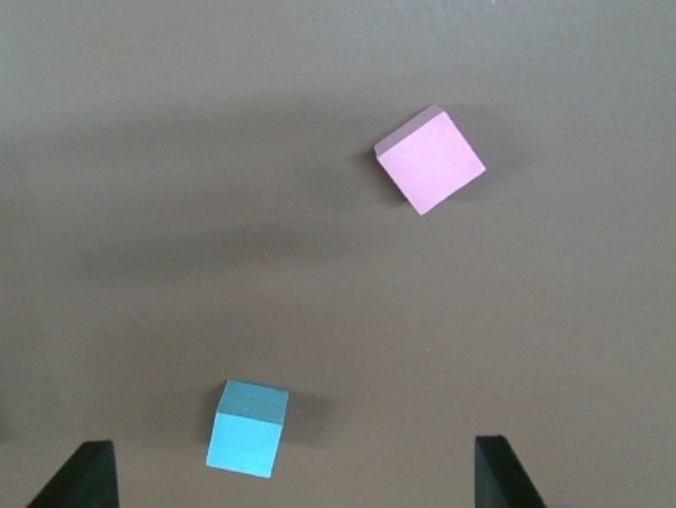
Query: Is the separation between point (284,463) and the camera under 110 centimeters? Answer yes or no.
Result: yes
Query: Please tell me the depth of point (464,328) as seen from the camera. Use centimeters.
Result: about 58.2 centimeters
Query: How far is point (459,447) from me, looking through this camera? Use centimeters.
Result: about 62.4 centimeters
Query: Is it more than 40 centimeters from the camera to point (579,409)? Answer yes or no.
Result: yes
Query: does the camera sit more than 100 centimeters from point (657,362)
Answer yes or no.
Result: no
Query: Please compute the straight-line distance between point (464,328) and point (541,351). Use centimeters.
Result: about 7.8 centimeters
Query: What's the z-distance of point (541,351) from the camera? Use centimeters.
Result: about 58.7 centimeters
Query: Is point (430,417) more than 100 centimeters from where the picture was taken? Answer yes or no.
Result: no
